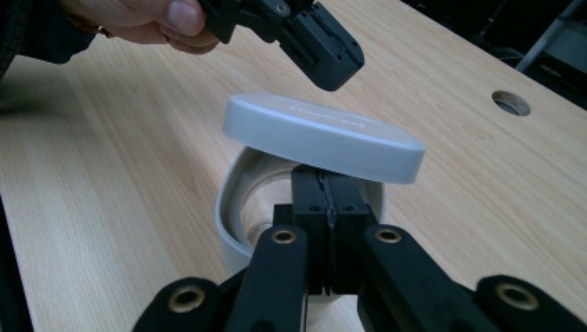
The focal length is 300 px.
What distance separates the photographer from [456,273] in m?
0.238

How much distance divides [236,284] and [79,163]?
25.3cm

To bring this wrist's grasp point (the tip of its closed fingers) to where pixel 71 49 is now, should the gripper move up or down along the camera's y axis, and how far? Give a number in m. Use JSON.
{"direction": "up", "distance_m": 0.099}

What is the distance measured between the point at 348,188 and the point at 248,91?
0.271m

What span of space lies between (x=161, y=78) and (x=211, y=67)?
0.058 meters

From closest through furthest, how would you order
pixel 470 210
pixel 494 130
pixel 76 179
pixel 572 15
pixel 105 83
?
pixel 76 179 → pixel 470 210 → pixel 105 83 → pixel 494 130 → pixel 572 15

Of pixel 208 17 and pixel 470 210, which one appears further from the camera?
pixel 470 210

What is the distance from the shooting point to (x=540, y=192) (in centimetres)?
30.0

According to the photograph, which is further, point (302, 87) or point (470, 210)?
point (302, 87)

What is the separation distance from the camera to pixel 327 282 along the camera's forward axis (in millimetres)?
80

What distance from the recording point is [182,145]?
0.279 meters

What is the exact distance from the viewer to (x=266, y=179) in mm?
156

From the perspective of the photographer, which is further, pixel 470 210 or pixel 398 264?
pixel 470 210

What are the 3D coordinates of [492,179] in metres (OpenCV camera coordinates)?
(0.203, 0.014, 0.304)

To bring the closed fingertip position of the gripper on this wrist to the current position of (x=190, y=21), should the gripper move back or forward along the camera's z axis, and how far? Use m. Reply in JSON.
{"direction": "forward", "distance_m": 0.044}

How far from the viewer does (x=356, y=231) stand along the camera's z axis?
77 mm

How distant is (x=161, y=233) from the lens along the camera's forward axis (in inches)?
8.92

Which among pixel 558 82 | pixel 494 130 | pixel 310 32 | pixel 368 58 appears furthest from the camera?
pixel 558 82

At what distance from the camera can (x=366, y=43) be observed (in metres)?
0.434

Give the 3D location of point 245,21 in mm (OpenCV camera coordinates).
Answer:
(-24, -75, 155)

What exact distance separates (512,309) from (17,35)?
30.4 centimetres

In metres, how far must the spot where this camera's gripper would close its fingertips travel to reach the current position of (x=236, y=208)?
0.052

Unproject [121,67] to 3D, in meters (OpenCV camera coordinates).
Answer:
(-0.193, -0.111, 0.335)

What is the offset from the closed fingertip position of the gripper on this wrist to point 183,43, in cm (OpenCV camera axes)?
(-8.4, -9.1, 9.4)

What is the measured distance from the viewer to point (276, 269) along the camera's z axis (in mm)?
60

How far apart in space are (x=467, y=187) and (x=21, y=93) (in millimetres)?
446

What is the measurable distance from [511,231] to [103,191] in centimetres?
35.2
